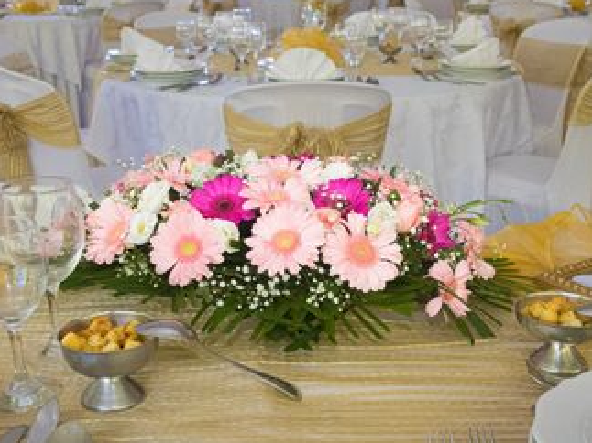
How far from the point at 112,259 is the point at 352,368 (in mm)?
379

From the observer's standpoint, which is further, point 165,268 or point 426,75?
point 426,75

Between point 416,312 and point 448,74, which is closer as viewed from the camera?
point 416,312

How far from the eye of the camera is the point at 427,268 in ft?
3.71

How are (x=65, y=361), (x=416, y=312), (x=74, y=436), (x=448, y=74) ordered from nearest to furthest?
(x=74, y=436), (x=65, y=361), (x=416, y=312), (x=448, y=74)

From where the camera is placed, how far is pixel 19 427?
0.84 m

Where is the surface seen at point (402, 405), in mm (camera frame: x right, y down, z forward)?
(121, 210, 904)

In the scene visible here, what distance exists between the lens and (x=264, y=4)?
6881mm

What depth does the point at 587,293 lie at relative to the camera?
1.20 m

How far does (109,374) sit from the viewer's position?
0.89 metres

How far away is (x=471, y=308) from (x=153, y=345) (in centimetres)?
47

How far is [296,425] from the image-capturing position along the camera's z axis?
865mm

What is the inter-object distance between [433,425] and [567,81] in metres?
3.33

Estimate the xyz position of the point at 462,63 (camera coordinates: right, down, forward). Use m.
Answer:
(0.65, -0.61, 3.19)

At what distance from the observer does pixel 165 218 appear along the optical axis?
111 centimetres

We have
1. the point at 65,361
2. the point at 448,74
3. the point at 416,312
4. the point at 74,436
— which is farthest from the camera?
the point at 448,74

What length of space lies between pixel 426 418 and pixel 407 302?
0.75 feet

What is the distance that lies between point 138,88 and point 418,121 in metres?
1.04

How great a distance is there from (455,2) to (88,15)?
3736 mm

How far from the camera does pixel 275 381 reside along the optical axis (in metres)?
0.92

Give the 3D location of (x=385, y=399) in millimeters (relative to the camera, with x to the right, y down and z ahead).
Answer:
(104, 206, 916)

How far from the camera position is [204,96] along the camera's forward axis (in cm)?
289
